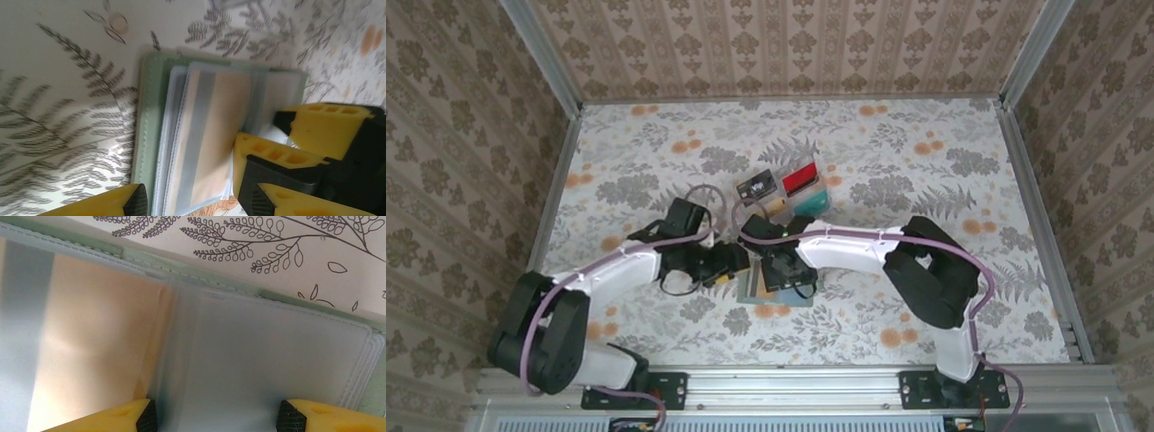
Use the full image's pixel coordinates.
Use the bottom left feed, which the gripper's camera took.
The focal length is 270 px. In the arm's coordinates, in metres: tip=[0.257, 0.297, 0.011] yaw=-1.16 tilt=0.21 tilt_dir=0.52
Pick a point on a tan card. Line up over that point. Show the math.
Tan card: at (89, 350)
Going straight down, the gripper lands at: (221, 409)
Error right in the image ≈ -0.041 m
Error up in the image ≈ 0.026 m
Image right, in the arm's axes = (cos(yaw), sin(yaw)) = (cos(-1.16), sin(-1.16)) = (0.399, -0.917)
Image up, in the arm's axes = (-sin(yaw), cos(yaw)) = (0.917, 0.399)
Move = error right × image right + error up × image up = -0.041 × (0.399, -0.917) + 0.026 × (0.917, 0.399) = (0.007, 0.048) m
Target = tip + move = (0.257, 0.297) + (0.007, 0.048) = (0.264, 0.345) m
Length of the move = √(0.007² + 0.048²) = 0.049 m
Already lined up (within 0.02 m)? 0.049 ≥ 0.02, so no
